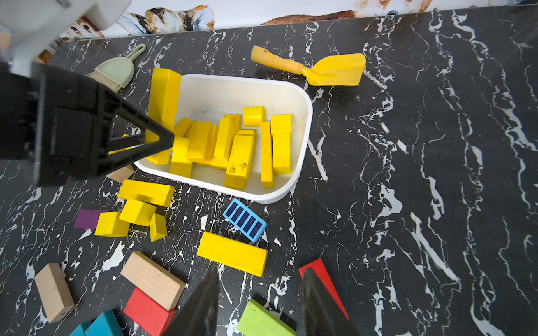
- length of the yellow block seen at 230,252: 3.6 inches
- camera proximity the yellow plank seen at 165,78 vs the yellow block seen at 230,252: the yellow plank
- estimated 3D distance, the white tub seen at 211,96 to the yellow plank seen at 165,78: 5.4 inches
